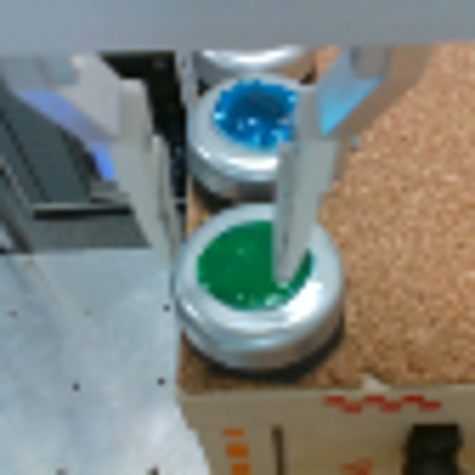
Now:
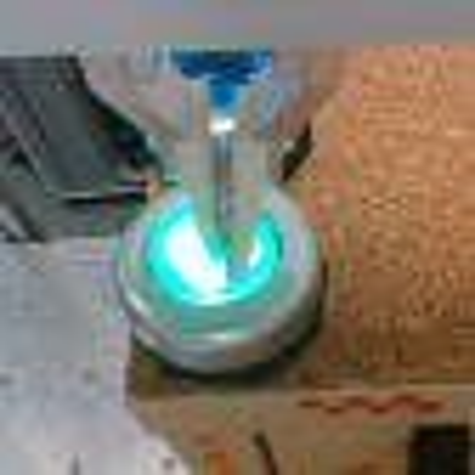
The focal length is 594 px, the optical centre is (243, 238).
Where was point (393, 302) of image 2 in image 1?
[403, 317]
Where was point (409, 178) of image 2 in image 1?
[414, 213]
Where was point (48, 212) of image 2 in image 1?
[17, 223]
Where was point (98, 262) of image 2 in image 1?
[86, 276]
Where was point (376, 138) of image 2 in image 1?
[384, 178]
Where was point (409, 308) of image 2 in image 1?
[417, 322]
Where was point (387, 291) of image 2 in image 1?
[398, 308]
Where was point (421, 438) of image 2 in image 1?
[420, 433]
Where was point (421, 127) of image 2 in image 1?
[422, 171]
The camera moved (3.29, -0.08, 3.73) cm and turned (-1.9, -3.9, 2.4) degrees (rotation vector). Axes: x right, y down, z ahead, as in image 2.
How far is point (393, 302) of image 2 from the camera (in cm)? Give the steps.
In image 1: (403, 317)
Lens distortion: small
Corrected for the turn = (403, 317) rotated by (1.9, 3.9, -2.4) degrees = (449, 291)
Disparity in x = 449 - 393 = 56 px
Pixels from centre = 449 - 243 = 206 px
Depth = (focal length * move right - pixels from centre * move ahead) / disparity = (594 * 3.29 - 206 * 3.73) / 56 = (1954.26 - 768.38) / 56 = 1185.88 / 56 = 21.2 cm
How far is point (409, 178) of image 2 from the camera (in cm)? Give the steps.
In image 1: (414, 213)
Lens distortion: small
Corrected for the turn = (414, 213) rotated by (1.9, 3.9, -2.4) degrees = (457, 184)
Disparity in x = 457 - 409 = 48 px
Pixels from centre = 457 - 243 = 214 px
Depth = (focal length * move right - pixels from centre * move ahead) / disparity = (594 * 3.29 - 214 * 3.73) / 48 = (1954.26 - 798.22) / 48 = 1156.04 / 48 = 24.1 cm
